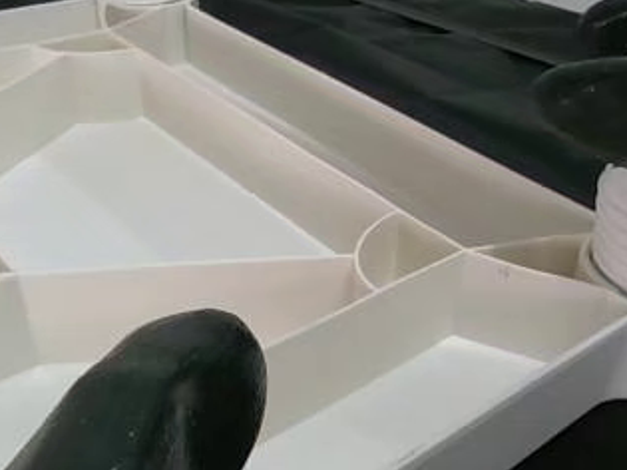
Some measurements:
Query: Can you tell how far point 484,459 is from the camera in cm? No need to be exact. Say it as you would aloud.
Result: nineteen centimetres
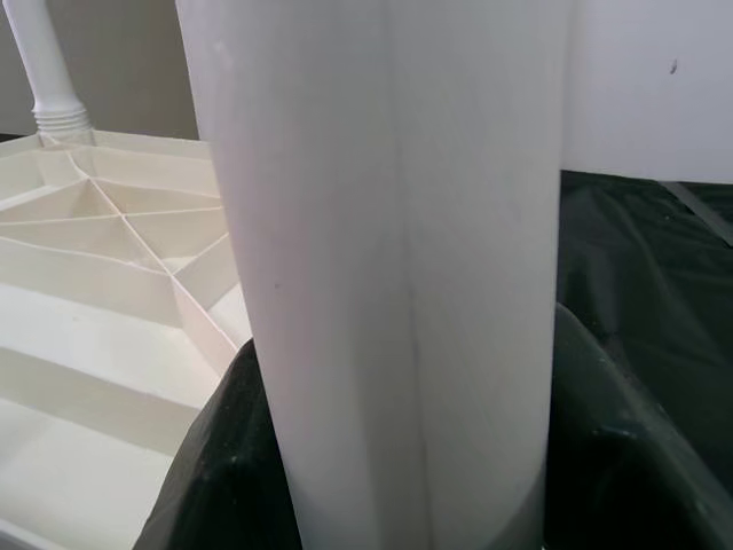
Query: Can you tell how far point 60,235 is from the camera in cm? No need to be exact. Say it as you would aloud.
Result: twenty-three centimetres
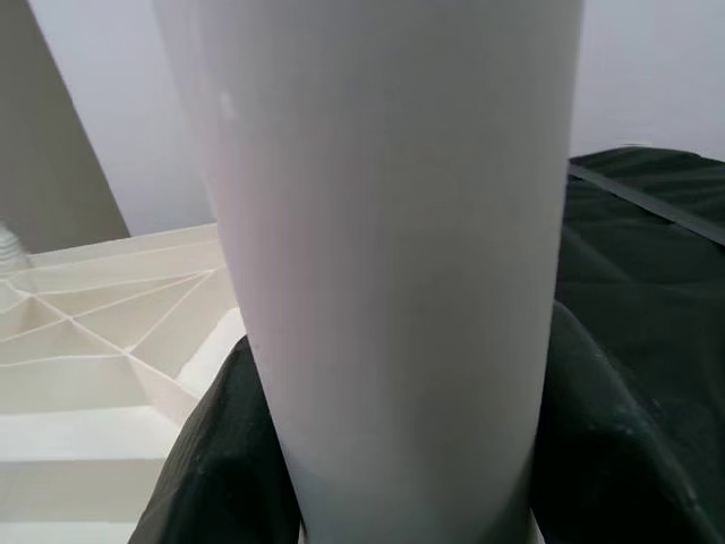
Query: Can you tell how far point 320,416 is from the camera in cm? No need to be exact. Say it as you would aloud.
Result: five centimetres
